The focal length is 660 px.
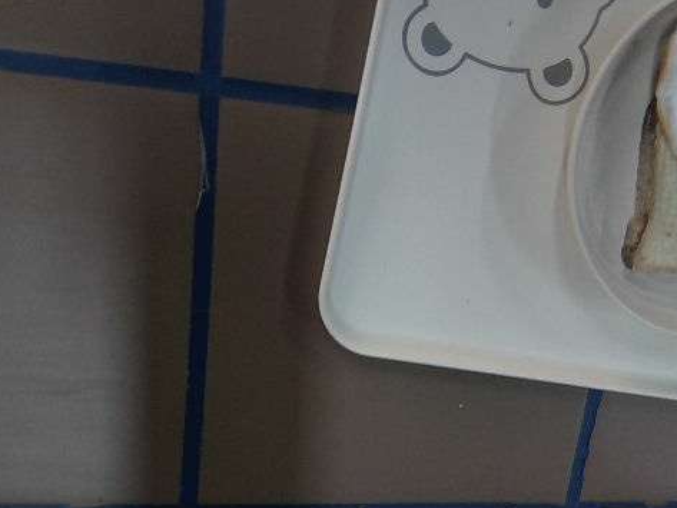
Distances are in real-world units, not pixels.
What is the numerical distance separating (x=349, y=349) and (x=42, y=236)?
170 millimetres

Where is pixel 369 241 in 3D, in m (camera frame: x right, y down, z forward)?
(0.017, -0.007, 0.357)

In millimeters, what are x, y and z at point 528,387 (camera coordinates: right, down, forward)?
(115, 80, 397)

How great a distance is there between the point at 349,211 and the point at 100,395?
0.165 m

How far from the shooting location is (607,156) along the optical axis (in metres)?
0.373

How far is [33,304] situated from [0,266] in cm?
2.4

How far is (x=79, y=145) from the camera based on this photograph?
0.324 metres

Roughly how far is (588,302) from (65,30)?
315 millimetres

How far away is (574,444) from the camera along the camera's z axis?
41.1 centimetres

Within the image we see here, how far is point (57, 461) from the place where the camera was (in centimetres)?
35.2

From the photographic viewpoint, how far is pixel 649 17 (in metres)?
0.341

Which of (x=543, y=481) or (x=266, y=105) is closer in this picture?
(x=266, y=105)

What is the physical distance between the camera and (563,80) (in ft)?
1.186

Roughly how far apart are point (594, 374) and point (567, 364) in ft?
0.063

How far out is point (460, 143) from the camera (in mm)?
357

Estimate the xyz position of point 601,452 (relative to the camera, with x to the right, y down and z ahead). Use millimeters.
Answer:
(167, 126, 416)

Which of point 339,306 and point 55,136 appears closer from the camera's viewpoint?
point 55,136

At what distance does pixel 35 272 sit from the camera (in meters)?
0.331

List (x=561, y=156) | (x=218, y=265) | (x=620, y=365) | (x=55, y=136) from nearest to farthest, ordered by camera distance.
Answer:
(x=55, y=136), (x=218, y=265), (x=561, y=156), (x=620, y=365)

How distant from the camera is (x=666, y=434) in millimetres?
423

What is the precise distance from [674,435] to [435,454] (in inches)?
6.37

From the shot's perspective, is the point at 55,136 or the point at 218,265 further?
the point at 218,265

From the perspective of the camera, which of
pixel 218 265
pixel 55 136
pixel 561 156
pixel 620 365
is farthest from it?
pixel 620 365
